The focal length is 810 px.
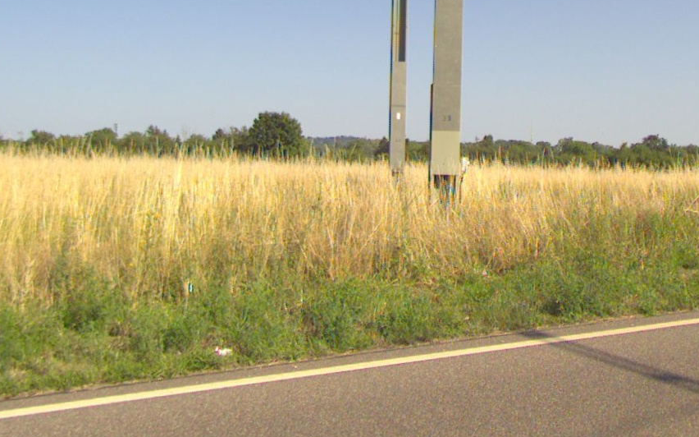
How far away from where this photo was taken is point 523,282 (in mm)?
7133

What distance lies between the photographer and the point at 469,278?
26.4 feet

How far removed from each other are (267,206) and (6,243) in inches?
115

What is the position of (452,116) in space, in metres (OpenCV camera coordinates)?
(1.34, -1.26, 10.28)

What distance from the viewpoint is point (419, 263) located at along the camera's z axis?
26.6 feet

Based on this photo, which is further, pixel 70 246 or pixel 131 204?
pixel 131 204

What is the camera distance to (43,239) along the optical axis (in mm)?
7346

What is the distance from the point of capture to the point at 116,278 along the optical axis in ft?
23.2

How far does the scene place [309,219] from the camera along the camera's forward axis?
27.4 ft

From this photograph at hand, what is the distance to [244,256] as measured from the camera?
769cm

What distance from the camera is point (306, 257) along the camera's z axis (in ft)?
26.2

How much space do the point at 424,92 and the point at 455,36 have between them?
0.80m

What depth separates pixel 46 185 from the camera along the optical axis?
9.04 m

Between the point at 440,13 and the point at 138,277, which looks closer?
the point at 138,277

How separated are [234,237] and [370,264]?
4.55 feet

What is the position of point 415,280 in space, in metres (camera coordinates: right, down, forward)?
(0.66, 0.58, 8.04)

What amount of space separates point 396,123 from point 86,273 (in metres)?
13.1

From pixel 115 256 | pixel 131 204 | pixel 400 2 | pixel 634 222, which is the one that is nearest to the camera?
pixel 115 256

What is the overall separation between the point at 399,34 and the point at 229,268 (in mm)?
12995

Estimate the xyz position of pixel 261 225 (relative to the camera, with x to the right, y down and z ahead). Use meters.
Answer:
(-0.83, 0.06, 7.83)

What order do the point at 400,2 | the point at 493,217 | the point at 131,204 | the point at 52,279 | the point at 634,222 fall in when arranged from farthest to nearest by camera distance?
the point at 400,2, the point at 634,222, the point at 493,217, the point at 131,204, the point at 52,279

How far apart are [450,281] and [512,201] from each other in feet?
6.54

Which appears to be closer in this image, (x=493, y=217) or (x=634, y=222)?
(x=493, y=217)
